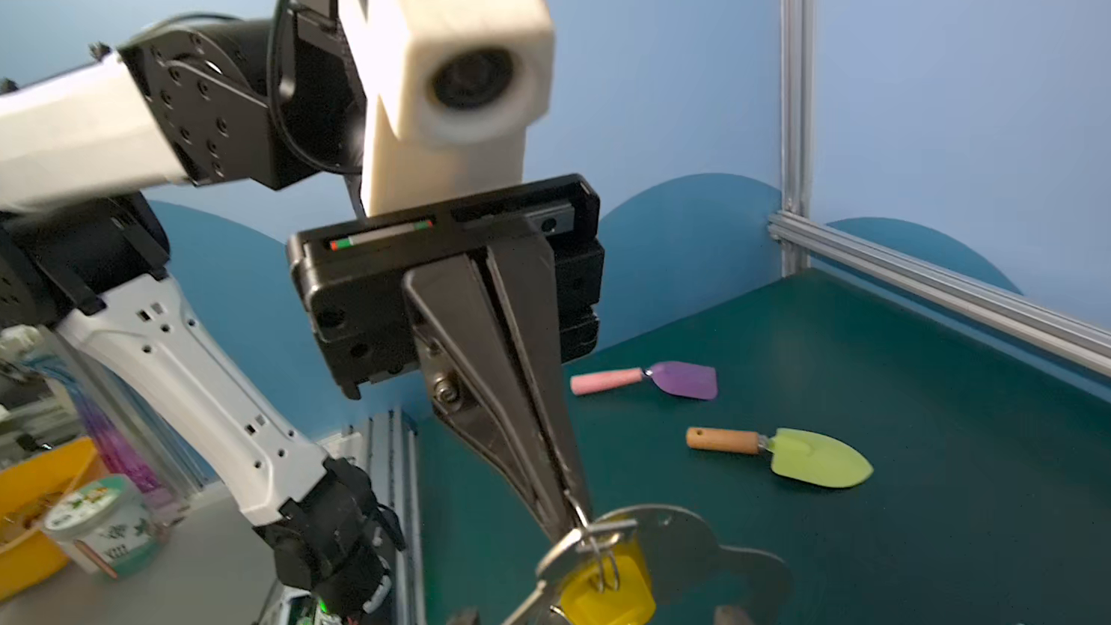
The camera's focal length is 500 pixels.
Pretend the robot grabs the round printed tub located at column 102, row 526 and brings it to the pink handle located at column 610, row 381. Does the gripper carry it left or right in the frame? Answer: right
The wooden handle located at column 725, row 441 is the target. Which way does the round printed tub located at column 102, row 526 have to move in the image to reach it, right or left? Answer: right
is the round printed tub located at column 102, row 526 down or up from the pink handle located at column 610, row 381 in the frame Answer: down
